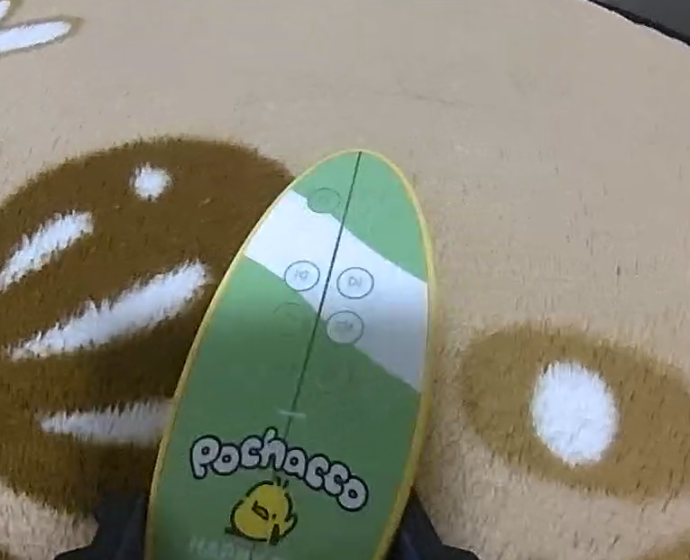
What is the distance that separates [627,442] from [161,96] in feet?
0.60

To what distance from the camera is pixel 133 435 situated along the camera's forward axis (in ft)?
0.38

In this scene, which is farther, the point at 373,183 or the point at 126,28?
the point at 126,28

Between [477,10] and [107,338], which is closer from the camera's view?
[107,338]

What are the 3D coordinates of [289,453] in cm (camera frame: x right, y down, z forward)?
(-1.0, 3.3, 10.1)

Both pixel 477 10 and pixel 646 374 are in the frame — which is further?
pixel 477 10

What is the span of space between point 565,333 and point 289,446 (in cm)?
8.7

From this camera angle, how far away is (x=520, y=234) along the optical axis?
0.16 m

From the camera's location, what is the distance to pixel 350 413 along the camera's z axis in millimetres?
104

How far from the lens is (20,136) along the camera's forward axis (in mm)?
165

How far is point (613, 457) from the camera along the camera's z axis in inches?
5.07

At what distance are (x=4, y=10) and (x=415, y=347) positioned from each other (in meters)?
0.27

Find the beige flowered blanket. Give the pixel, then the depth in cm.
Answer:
(544, 86), 21.5 cm

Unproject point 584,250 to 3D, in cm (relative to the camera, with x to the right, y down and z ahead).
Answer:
(7.6, -1.1, 16.4)

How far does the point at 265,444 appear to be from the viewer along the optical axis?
10.2cm

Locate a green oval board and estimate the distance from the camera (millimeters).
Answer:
[289, 438], 102 millimeters

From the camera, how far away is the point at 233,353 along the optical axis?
0.364 feet

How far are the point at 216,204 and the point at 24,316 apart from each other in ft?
0.20

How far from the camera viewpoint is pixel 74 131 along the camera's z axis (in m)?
0.17
